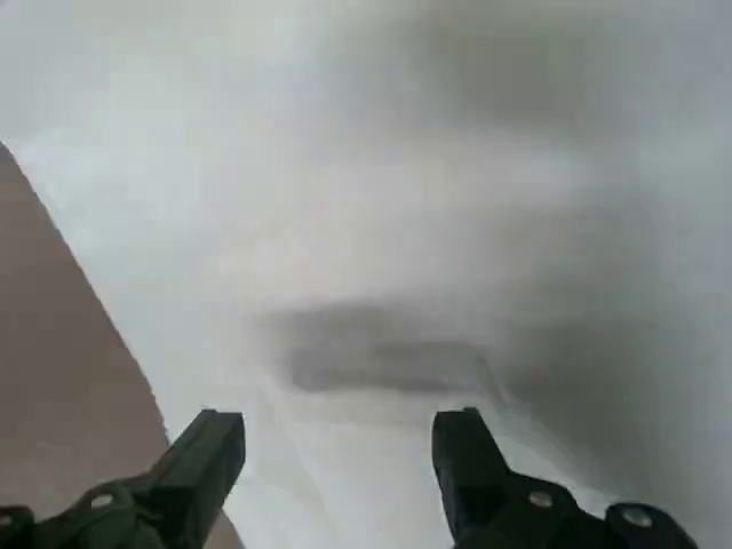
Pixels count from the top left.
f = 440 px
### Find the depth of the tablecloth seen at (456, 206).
13.6 centimetres.

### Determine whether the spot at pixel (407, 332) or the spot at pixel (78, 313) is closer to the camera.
The spot at pixel (407, 332).

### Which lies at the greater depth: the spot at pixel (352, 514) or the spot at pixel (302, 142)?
The spot at pixel (352, 514).

